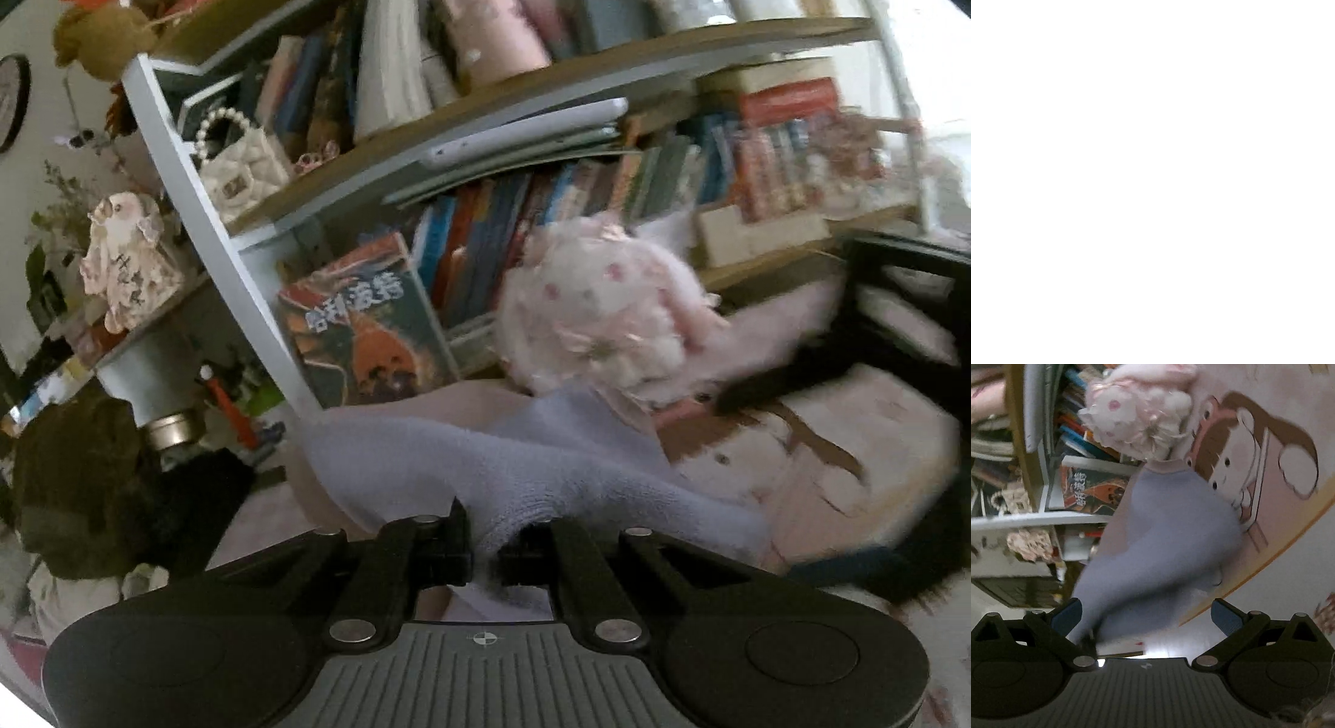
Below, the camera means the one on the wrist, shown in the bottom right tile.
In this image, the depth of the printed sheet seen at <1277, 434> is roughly 13.4 cm.
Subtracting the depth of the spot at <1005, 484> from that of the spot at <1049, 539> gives 19.4 cm.
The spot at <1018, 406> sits 27.9 cm from the camera.
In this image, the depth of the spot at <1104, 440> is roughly 33.7 cm.
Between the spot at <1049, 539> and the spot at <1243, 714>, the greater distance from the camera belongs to the spot at <1049, 539>.
